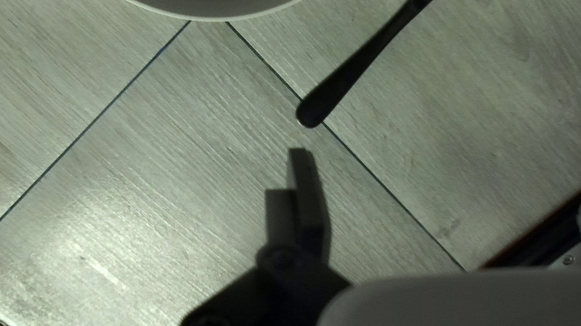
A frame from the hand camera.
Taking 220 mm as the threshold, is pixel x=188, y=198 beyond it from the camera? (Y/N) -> Y
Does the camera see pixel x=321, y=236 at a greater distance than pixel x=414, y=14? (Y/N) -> N
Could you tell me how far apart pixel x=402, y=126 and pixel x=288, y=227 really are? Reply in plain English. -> Estimated: 262 mm.
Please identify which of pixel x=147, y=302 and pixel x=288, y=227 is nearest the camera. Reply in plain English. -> Closer: pixel x=288, y=227
